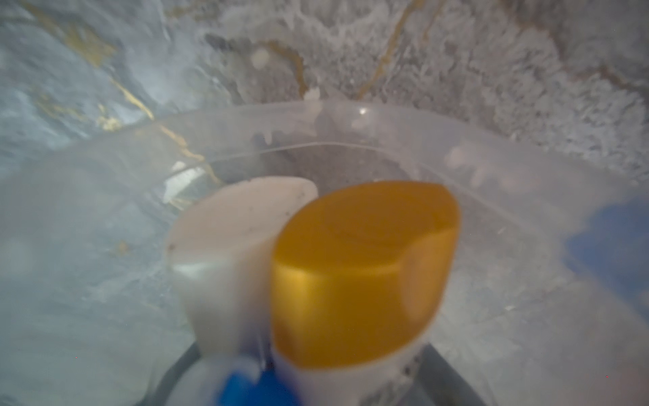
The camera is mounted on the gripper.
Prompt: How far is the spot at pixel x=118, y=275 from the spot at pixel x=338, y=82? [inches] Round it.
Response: The distance is about 5 in.

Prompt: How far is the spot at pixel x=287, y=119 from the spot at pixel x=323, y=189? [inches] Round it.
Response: The distance is about 1 in.

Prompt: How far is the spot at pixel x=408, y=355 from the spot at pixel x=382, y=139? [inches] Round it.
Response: The distance is about 3 in.

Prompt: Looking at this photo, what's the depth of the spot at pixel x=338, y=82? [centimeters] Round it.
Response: Maybe 7 cm.

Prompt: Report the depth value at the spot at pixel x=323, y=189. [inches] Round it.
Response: The camera is 3 in from the spot at pixel x=323, y=189.

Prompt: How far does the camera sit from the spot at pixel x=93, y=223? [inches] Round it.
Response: Estimated at 3 in.

